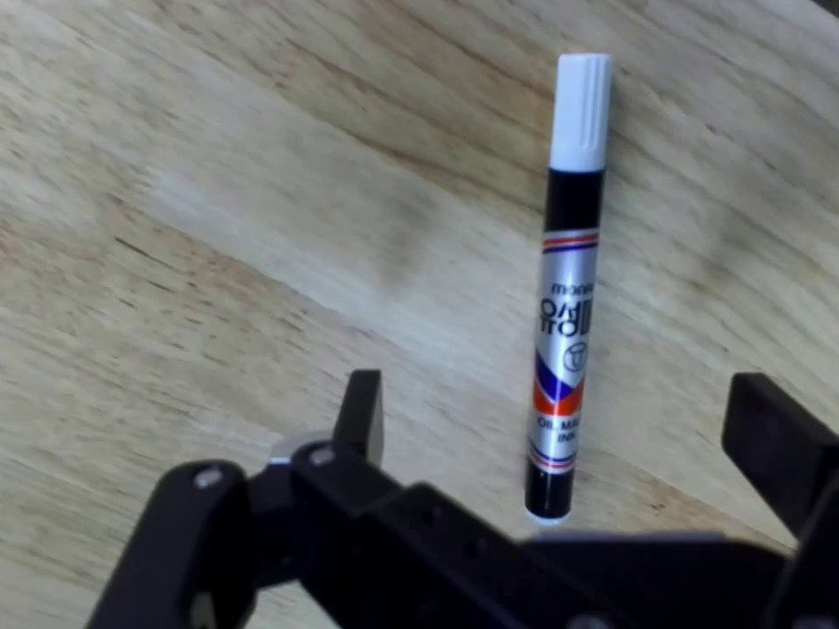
A ruler laid along the marker would read about 143mm.
Seen from the camera, the marker lies at a depth of 179mm.
The true width of the marker is 15mm.
As far as I can tell, the table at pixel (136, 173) is 187mm from the camera.
